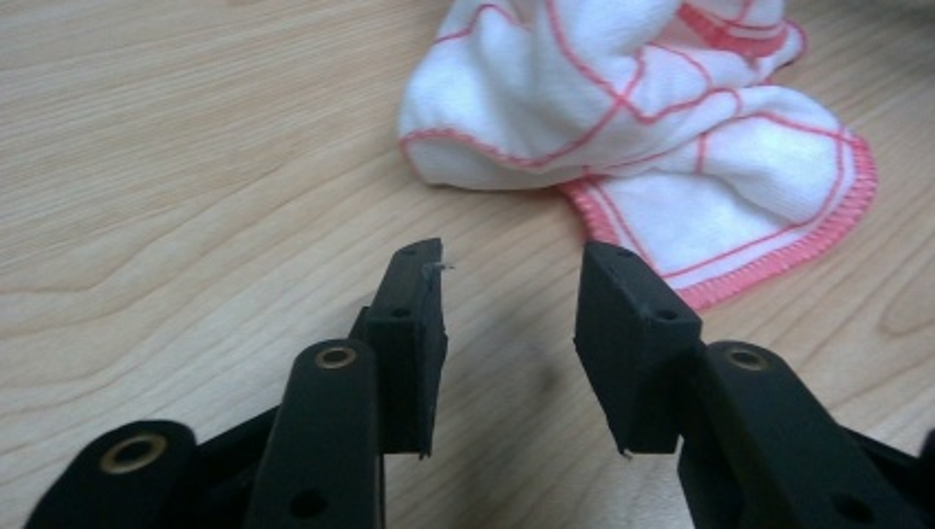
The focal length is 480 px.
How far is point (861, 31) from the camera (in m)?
0.192
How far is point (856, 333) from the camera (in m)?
0.123
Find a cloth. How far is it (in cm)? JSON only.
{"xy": [603, 98], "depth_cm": 9.6}
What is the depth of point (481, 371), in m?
0.115
